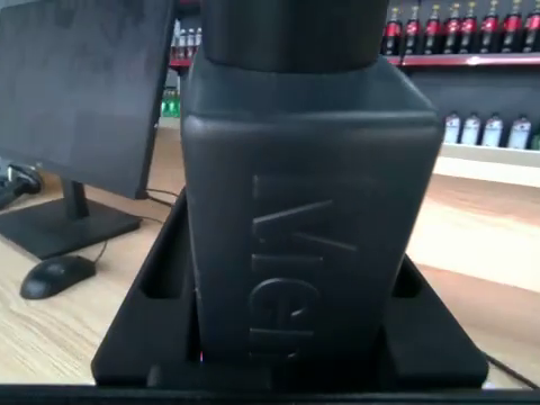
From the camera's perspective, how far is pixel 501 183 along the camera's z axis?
17.27 inches

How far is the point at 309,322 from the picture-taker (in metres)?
0.070

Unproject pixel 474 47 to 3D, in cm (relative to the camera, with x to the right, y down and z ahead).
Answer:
(85.7, -65.3, 160.1)

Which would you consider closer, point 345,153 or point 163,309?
point 345,153

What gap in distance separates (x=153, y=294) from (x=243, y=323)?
2.3 centimetres

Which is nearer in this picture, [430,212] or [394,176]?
[394,176]

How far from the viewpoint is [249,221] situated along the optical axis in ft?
0.185

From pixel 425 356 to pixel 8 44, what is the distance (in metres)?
0.778

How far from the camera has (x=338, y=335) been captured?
0.073 m

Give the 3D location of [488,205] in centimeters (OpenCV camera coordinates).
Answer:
(25.8, 0.3, 45.3)

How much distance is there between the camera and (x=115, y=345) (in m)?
0.066

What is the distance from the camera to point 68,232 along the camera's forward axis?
20.39 inches

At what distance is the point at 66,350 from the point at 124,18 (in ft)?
1.146

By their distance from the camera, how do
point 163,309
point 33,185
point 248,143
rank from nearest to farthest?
point 248,143 → point 163,309 → point 33,185

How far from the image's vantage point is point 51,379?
0.279 meters

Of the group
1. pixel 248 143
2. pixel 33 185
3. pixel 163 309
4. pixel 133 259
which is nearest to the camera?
pixel 248 143

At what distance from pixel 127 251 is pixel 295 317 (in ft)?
1.553

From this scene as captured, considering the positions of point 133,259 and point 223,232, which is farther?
point 133,259

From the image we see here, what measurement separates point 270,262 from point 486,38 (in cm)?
187.5

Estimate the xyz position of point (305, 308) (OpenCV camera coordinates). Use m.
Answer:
(0.006, 0.019, 0.068)

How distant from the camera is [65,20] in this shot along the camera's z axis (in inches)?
18.90

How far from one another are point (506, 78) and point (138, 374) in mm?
2025

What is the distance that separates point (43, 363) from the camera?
0.290m
